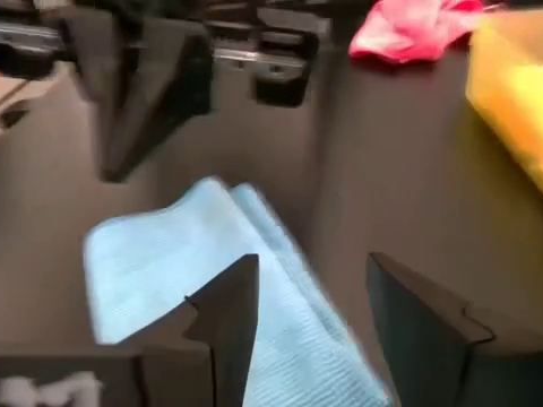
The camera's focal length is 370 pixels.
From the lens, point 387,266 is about 9.4 centimetres away.
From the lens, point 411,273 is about 8.9 centimetres away.
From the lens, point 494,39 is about 28.1 centimetres away.
